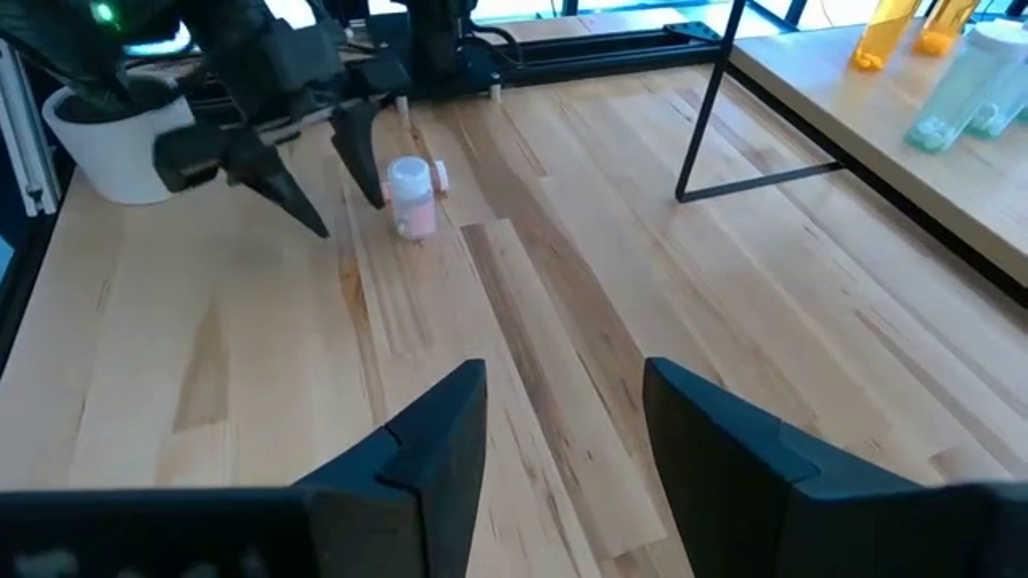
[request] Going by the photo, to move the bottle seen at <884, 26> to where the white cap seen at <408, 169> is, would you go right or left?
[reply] Left.
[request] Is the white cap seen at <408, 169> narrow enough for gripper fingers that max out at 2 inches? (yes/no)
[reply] Yes.
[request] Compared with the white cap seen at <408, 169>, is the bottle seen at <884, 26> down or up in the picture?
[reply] Up.
